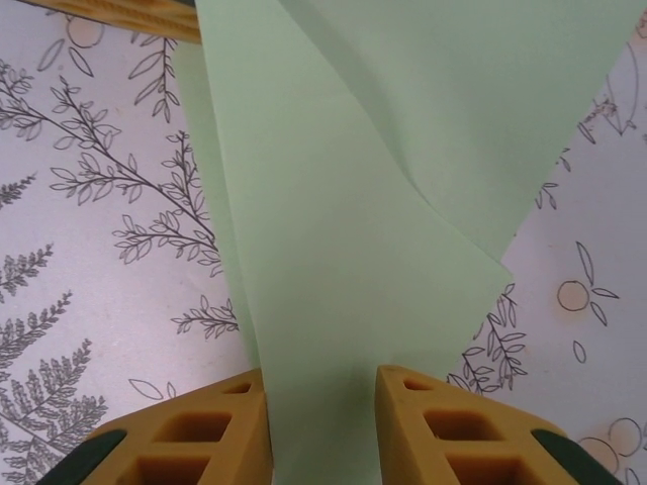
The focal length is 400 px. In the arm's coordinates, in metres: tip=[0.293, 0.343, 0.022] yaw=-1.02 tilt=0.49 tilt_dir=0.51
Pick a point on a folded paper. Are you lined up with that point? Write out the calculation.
Folded paper: at (354, 232)
Spot straight below the gripper: (326, 386)
Error right in the picture: about 0.007 m
Error up in the picture: about 0.036 m
Picture right, in the arm's axes = (cos(yaw), sin(yaw)) = (cos(-1.02), sin(-1.02)) = (0.523, -0.852)
Picture up, in the arm's axes = (-sin(yaw), cos(yaw)) = (0.852, 0.523)
Move = error right * picture right + error up * picture up = 0.007 * (0.523, -0.852) + 0.036 * (0.852, 0.523) = (0.034, 0.013) m
New position = tip + move = (0.293, 0.343) + (0.034, 0.013) = (0.327, 0.356) m
Distance to move = sqrt(0.034^2 + 0.013^2) = 0.036 m
Lined up (within 0.02 m)? 0.036 >= 0.02, so no
